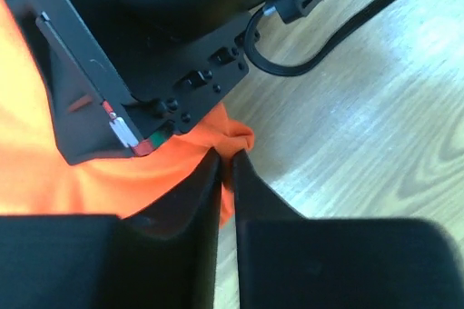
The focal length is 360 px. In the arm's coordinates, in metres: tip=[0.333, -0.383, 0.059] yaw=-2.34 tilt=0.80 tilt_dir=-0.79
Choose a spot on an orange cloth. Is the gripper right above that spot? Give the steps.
Orange cloth: pixel (8, 169)
Where the gripper would land: (229, 140)
Offset right in the image ≈ -0.110 m
Offset up in the image ≈ -0.012 m
Image right, in the arm's axes = (cos(yaw), sin(yaw)) = (cos(-2.34), sin(-2.34)) = (-0.696, -0.718)
Image up, in the arm's axes = (-sin(yaw), cos(yaw)) = (0.718, -0.696)
Move = offset right × image right + offset up × image up = -0.110 × (-0.696, -0.718) + (-0.012) × (0.718, -0.696) = (0.068, 0.087) m
Target = tip + move = (0.333, -0.383) + (0.068, 0.087) = (0.401, -0.296) m
Distance to move = √(0.068² + 0.087²) = 0.110 m
Lined up (within 0.02 m)? 0.110 ≥ 0.02, so no
